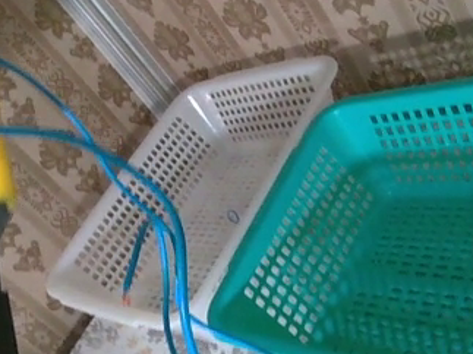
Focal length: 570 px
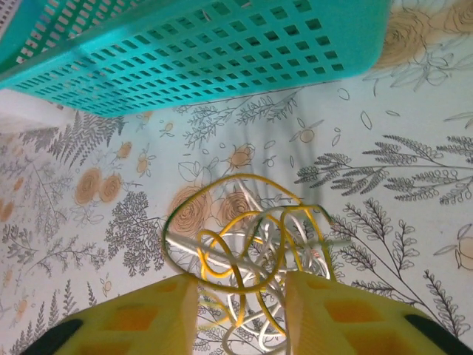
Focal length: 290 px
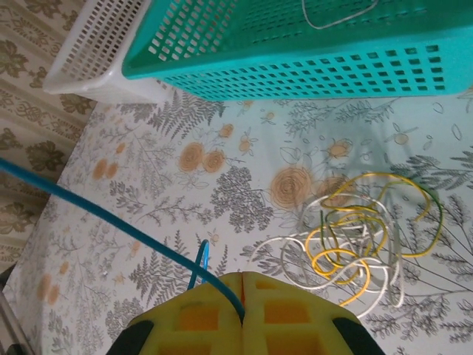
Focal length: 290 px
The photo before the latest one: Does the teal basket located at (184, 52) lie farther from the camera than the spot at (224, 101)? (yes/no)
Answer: No
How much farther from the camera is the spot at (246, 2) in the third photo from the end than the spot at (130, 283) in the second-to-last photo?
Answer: 47.6 cm
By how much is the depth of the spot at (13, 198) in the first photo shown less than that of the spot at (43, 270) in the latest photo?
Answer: 34.0 cm
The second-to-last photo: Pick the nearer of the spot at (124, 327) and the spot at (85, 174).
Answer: The spot at (124, 327)
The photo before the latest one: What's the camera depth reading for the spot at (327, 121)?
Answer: 17.6 cm
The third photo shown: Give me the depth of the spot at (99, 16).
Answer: 53.7 cm
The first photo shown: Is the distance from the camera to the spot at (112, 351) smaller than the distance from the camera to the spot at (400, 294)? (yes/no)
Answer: No
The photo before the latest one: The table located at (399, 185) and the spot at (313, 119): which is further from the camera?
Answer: The spot at (313, 119)
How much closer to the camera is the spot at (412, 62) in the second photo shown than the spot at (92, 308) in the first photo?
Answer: 39.1 cm
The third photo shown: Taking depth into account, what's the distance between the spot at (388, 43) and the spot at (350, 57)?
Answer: 4.4 cm
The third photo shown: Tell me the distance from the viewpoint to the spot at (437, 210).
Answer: 19.2 cm
